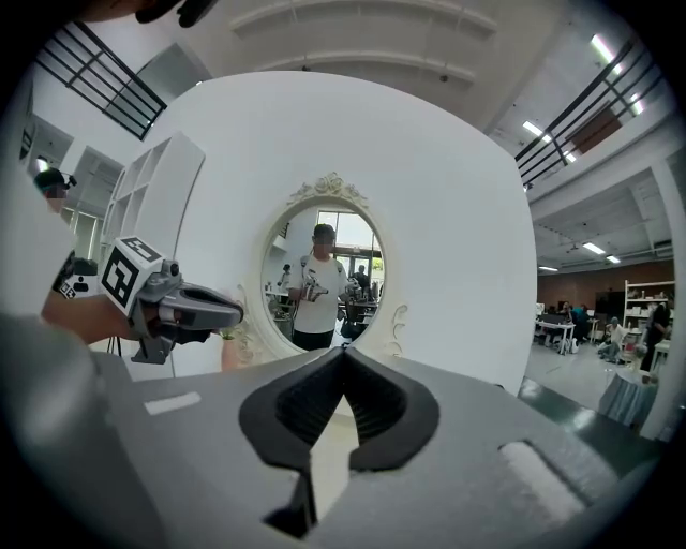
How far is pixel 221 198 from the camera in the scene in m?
0.616

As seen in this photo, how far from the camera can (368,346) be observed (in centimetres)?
49.8

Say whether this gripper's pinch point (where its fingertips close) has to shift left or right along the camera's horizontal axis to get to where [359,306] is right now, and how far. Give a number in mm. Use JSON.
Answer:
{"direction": "right", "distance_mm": 62}

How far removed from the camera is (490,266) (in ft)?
1.695

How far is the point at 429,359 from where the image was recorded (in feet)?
1.627

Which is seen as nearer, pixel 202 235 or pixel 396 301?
pixel 396 301

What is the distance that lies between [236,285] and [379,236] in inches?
22.04

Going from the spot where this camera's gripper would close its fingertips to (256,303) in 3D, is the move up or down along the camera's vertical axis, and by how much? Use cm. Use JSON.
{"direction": "down", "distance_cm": 6.4}

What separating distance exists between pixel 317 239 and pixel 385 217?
0.250 metres

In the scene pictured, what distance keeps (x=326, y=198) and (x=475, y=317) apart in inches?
28.18

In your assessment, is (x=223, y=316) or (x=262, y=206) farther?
(x=262, y=206)

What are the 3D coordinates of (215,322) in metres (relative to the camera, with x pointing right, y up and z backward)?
(-0.156, -0.061, -0.164)

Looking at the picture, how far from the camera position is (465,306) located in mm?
506

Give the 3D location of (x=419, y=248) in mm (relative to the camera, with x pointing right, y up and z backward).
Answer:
(259, 81, -520)

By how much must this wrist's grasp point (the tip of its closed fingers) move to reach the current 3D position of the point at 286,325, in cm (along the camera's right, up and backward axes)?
(-20.2, -14.3, -45.5)

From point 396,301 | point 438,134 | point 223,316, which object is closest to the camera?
point 223,316

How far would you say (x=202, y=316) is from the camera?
15.3cm

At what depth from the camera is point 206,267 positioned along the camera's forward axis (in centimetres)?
59.7

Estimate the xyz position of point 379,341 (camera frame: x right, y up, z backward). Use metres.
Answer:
(0.119, -0.228, -0.500)

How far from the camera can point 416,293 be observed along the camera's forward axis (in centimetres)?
50.9

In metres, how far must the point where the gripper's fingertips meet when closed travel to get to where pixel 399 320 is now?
0.450

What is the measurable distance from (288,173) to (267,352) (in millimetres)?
690

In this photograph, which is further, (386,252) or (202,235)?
(202,235)

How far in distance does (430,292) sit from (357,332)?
0.287 metres

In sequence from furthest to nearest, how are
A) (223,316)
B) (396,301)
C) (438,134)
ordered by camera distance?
(438,134), (396,301), (223,316)

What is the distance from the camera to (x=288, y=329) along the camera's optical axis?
561 mm

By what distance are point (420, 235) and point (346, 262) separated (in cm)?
27.5
